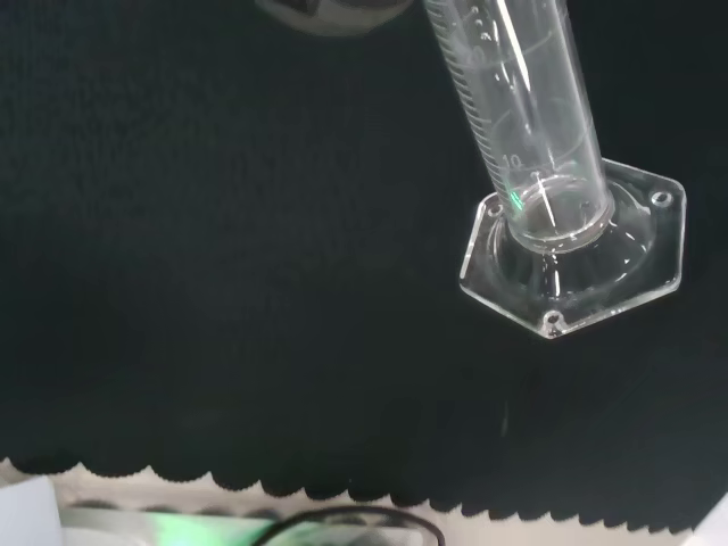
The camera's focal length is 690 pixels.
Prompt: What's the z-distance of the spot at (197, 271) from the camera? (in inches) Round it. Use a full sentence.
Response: From where the picture was taken, the spot at (197, 271) is about 14 in away.

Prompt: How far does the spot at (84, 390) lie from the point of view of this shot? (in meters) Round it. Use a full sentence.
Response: The camera sees the spot at (84, 390) at a depth of 0.36 m.

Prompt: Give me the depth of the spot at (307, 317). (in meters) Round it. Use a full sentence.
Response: The range from the camera to the spot at (307, 317) is 0.38 m.

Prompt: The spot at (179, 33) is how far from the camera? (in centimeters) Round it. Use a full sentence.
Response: Along the camera's viewing axis, the spot at (179, 33) is 28 cm out.

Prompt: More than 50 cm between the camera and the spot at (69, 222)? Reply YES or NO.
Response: NO

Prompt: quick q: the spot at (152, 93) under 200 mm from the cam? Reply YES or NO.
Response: NO

